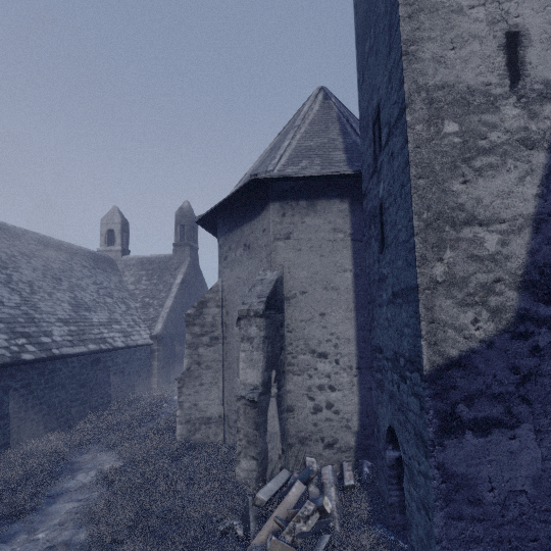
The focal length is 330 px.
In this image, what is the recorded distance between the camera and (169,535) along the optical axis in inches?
206

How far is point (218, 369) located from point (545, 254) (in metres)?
8.79

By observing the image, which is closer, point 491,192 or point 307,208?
point 491,192

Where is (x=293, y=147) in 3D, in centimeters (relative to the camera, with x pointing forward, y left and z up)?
(928, -53, 352)

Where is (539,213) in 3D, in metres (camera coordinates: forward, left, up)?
(3.77, -3.17, 0.73)

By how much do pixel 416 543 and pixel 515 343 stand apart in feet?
9.55

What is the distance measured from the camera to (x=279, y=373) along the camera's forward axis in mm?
7600

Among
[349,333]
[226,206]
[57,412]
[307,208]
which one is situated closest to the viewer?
[349,333]

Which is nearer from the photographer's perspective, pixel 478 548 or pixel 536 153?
pixel 478 548

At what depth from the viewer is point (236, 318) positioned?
9.82m

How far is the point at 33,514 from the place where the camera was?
6.65 meters

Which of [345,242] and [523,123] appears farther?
[345,242]

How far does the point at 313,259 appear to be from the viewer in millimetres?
8212

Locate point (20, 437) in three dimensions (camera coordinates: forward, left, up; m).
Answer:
(9.89, 7.52, -4.83)

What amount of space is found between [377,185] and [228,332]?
253 inches

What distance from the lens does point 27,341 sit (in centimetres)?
1085

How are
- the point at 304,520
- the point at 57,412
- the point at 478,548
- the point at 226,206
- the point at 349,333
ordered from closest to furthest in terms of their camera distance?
the point at 478,548 < the point at 304,520 < the point at 349,333 < the point at 226,206 < the point at 57,412

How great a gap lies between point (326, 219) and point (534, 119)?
15.7 ft

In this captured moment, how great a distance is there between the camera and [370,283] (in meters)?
6.76

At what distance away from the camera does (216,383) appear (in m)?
10.1

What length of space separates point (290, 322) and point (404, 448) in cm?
411

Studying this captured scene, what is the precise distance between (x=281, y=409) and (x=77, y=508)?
459cm

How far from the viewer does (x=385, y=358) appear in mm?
5582
